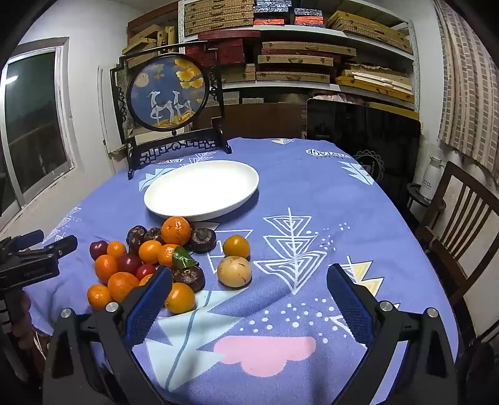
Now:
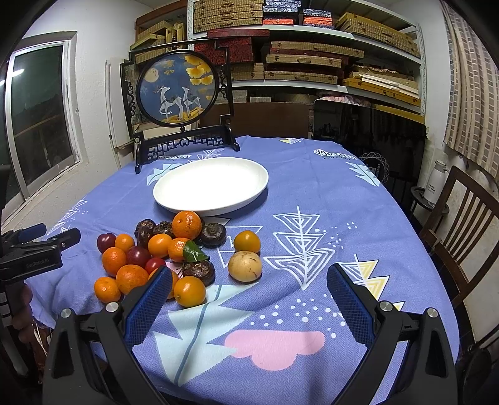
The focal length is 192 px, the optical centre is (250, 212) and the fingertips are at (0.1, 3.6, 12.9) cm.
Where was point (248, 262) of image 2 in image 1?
[236, 267]
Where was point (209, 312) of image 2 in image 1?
[198, 318]
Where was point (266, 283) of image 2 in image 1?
[256, 288]
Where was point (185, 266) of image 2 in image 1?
[175, 273]
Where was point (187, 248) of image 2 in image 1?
[176, 254]
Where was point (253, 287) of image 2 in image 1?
[242, 292]
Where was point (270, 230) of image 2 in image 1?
[260, 233]
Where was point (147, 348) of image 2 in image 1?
[141, 353]
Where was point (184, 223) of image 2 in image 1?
[173, 229]
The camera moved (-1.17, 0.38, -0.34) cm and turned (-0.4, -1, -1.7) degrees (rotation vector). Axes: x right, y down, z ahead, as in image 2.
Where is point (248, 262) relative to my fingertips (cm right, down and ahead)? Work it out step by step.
Match in image 1: (236, 267)
Lens distortion: small
Corrected for the turn = (236, 267) rotated by (0.4, 1, 1.7) degrees = (238, 265)
Parallax in x = 238 - 248 = -10 px
Pixels from centre = 238 - 250 = -12 px
Depth = (focal length * move right - pixels from centre * move ahead) / parallax = (192 * (-1.17) - (-12) * (-0.34)) / (-10) = (-224.64 - 4.08) / (-10) = -228.72 / (-10) = 22.9 cm
Right of the camera = (x - centre x) * depth / focal length = (248 - 250) * 22.9 / 192 = -0.2 cm
Down from the camera = (y - centre y) * depth / focal length = (262 - 212) * 22.9 / 192 = 6.0 cm
Offset = (right, down, depth) - fingertips = (-0.2, 6.0, 22.9) - (0.1, 3.6, 12.9) = (-0.3, 2.4, 10.0) cm
Would closing now pinch that exact spot? no
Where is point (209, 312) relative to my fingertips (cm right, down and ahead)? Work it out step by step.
Match in image 1: (198, 318)
Lens distortion: too large to triangulate
Depth: about 17.8 cm
Right of the camera: about -4.4 cm
Down from the camera: about 10.5 cm
Offset = (right, down, depth) - fingertips = (-4.4, 10.5, 17.8) - (0.1, 3.6, 12.9) = (-4.5, 6.9, 4.9) cm
Would closing now pinch that exact spot? no
